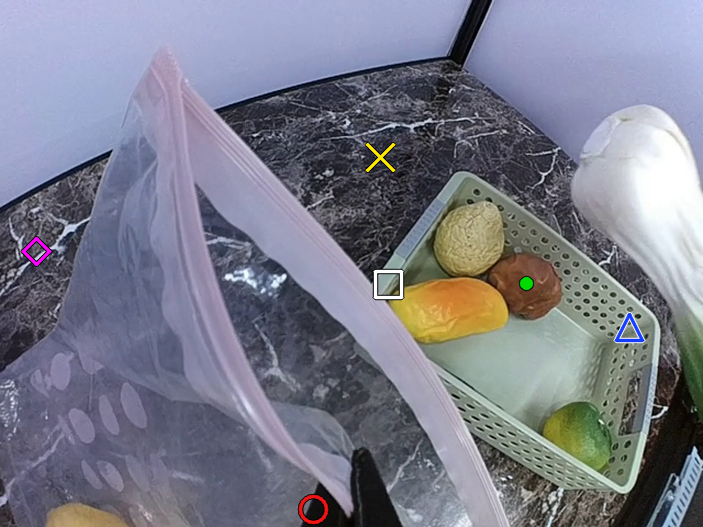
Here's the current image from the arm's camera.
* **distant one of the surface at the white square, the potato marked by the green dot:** potato marked by the green dot
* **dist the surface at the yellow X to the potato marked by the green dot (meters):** 0.244
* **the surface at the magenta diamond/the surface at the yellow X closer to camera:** surface at the magenta diamond
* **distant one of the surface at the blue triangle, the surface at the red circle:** surface at the blue triangle
